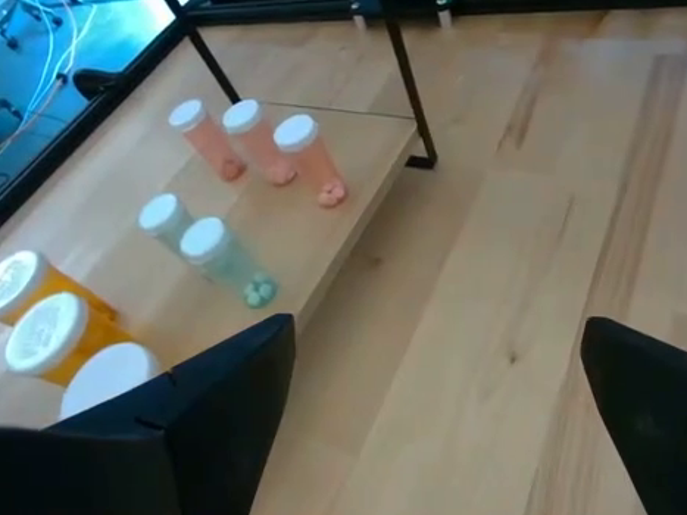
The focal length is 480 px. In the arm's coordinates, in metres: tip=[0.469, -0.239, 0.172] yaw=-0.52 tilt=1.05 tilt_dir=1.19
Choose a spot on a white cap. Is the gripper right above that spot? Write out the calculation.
White cap: pixel (121, 367)
Where the gripper would land: (496, 504)
Offset right in the picture ≈ -0.153 m
Offset up in the picture ≈ 0.042 m
Picture right, in the arm's axes = (cos(yaw), sin(yaw)) = (cos(-0.52), sin(-0.52)) = (0.868, -0.497)
Picture up, in the arm's axes = (-sin(yaw), cos(yaw)) = (0.497, 0.868)
Move = offset right · picture right + offset up · picture up = -0.153 · (0.868, -0.497) + 0.042 · (0.497, 0.868) = (-0.112, 0.112) m
New position = tip + move = (0.469, -0.239) + (-0.112, 0.112) = (0.357, -0.127) m
Distance to move = √((-0.112)² + 0.112²) = 0.158 m
Lined up (within 0.02 m)? 0.158 ≥ 0.02, so no
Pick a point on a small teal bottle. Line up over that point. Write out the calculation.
Small teal bottle: pixel (212, 249)
Where the gripper would land: (496, 504)
Offset right in the picture ≈ -0.125 m
Offset up in the picture ≈ 0.107 m
Picture right, in the arm's axes = (cos(yaw), sin(yaw)) = (cos(-0.52), sin(-0.52)) = (0.868, -0.497)
Picture up, in the arm's axes = (-sin(yaw), cos(yaw)) = (0.497, 0.868)
Move = offset right · picture right + offset up · picture up = -0.125 · (0.868, -0.497) + 0.107 · (0.497, 0.868) = (-0.055, 0.155) m
New position = tip + move = (0.469, -0.239) + (-0.055, 0.155) = (0.414, -0.084) m
Distance to move = √((-0.055)² + 0.155²) = 0.164 m
Lined up to begin with (within 0.02 m)? 0.164 ≥ 0.02, so no
